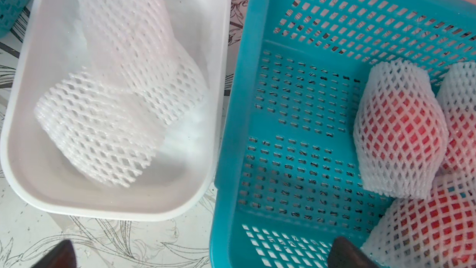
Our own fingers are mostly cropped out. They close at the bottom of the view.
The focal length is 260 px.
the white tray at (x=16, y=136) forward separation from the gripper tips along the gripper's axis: 0.10 meters
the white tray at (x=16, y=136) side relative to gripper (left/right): left
